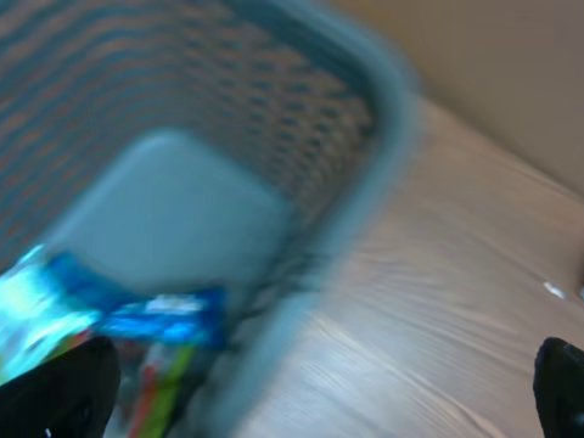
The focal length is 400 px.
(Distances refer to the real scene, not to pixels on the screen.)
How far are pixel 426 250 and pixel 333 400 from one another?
22.7 cm

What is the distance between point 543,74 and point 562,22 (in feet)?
0.24

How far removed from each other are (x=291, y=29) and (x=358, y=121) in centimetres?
8.1

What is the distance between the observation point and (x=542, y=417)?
7.9cm

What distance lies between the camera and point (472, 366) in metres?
0.48

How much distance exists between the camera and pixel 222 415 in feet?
0.62

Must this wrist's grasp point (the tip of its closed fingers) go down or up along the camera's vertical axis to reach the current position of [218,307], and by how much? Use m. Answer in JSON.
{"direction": "down", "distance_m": 0.062}

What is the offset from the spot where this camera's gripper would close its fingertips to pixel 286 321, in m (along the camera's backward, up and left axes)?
(-0.111, -0.019, 0.009)

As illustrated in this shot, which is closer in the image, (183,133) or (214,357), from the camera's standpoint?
(214,357)

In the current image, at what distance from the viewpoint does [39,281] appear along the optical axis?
1.298 ft

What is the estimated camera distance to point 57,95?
354 mm

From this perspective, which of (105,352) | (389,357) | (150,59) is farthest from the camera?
(389,357)

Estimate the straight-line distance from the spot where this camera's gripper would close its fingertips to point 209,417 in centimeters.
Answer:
12.1

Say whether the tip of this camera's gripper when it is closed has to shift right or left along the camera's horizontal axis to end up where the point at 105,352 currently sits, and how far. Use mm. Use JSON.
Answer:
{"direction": "left", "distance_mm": 46}

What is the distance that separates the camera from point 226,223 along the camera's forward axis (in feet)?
1.55

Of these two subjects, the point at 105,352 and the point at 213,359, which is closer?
the point at 105,352

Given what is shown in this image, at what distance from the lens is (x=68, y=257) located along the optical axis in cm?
43.7

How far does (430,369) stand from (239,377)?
35.5cm

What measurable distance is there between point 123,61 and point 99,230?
0.604 ft

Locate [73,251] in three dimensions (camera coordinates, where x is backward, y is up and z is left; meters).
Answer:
(-0.444, -0.035, 0.235)

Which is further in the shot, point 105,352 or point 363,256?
point 363,256

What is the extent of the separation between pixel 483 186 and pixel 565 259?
0.16 m

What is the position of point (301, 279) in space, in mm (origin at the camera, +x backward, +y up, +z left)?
(-212, -32, -5)

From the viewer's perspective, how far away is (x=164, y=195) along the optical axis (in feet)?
1.57

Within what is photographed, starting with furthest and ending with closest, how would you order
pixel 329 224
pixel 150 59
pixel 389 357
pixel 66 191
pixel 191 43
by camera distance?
pixel 389 357 > pixel 66 191 > pixel 150 59 > pixel 191 43 > pixel 329 224

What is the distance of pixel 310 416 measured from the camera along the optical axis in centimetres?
44.2

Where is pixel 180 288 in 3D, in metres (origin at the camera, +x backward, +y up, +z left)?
(-0.442, -0.077, 0.121)
